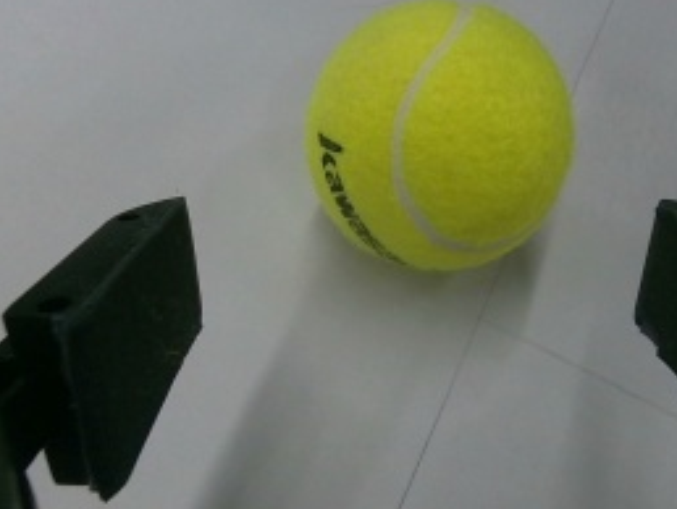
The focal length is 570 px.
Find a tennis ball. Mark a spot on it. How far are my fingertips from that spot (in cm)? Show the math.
Where the fingertips would meet: at (408, 256), depth: about 10.8 cm
Tennis ball: at (439, 116), depth: about 11.5 cm
Ahead = object depth - fingertip depth = 11.5 - 10.8 = 0.7 cm
Right of the fingertips: about 0.7 cm
Down from the fingertips: about -2.9 cm
Straight-line distance = sqrt(ahead^2 + right^2 + down^2) = sqrt(0.7^2 + 0.7^2 + (-2.9)^2) = 3.1 cm
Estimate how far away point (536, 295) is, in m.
0.169
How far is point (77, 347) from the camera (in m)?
0.069
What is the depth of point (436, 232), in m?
0.126
